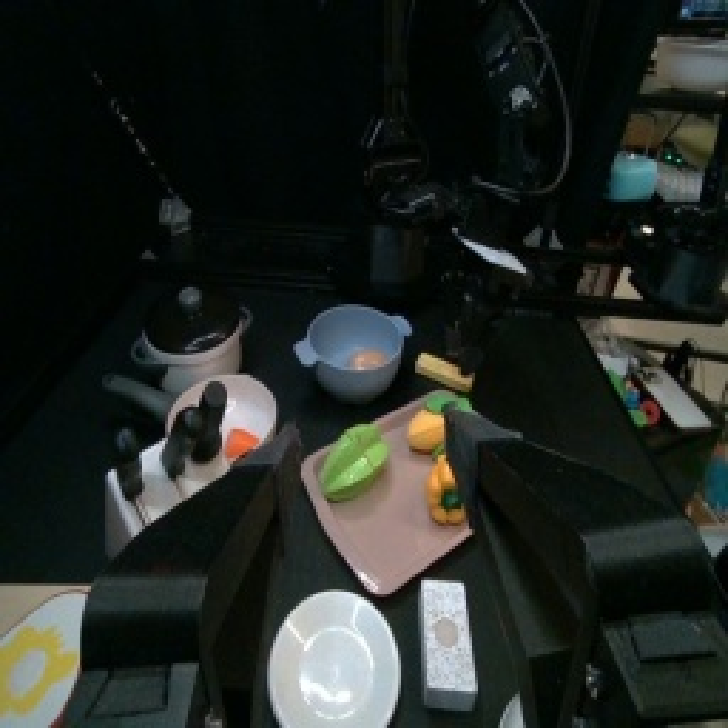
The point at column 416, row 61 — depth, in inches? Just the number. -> 33.2
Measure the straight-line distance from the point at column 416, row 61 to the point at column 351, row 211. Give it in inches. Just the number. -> 10.3
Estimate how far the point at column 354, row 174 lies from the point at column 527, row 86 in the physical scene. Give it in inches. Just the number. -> 18.0
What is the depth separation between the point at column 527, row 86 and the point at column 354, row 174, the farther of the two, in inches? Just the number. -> 15.4
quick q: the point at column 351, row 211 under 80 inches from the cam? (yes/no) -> yes
